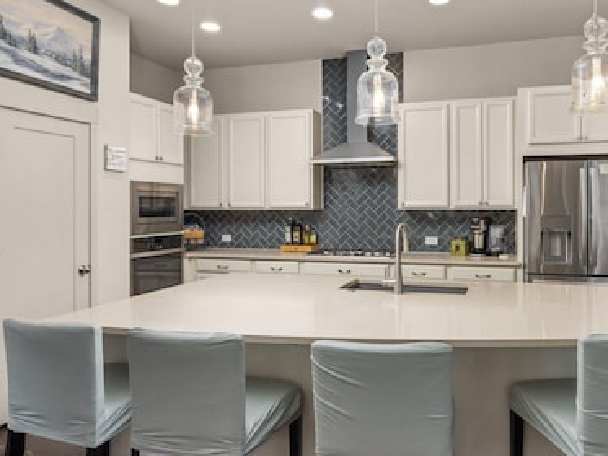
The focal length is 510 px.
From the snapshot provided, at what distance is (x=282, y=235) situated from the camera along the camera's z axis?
5497 millimetres

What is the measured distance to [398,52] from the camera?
4.92m

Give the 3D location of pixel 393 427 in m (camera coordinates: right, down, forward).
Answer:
(0.27, 0.59, 1.50)

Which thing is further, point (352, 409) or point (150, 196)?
point (150, 196)

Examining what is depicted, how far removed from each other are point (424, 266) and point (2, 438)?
312 cm

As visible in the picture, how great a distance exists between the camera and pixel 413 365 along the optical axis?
57.3 inches

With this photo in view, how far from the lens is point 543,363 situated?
1944 millimetres

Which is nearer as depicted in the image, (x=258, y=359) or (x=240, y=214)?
(x=258, y=359)

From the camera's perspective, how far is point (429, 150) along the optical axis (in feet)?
14.7

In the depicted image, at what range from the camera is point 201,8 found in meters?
4.02

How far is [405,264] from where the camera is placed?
430 cm

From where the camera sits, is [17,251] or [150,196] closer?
[17,251]

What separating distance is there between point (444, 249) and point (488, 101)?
1.46 m

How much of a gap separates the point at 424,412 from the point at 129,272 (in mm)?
3327

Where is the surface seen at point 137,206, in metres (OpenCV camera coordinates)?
(-1.36, -0.19, 4.40)

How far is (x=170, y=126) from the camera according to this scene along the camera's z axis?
16.0 feet

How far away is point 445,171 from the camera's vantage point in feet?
14.6

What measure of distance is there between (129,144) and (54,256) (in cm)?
110

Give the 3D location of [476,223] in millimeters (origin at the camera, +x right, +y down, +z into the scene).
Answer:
(1632, -39, 4607)

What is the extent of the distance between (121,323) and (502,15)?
11.8 ft

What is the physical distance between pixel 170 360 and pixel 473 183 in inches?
133

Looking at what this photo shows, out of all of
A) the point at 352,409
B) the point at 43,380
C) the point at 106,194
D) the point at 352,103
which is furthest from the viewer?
the point at 352,103

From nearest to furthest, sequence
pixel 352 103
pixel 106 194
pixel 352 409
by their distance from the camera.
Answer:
pixel 352 409 < pixel 106 194 < pixel 352 103
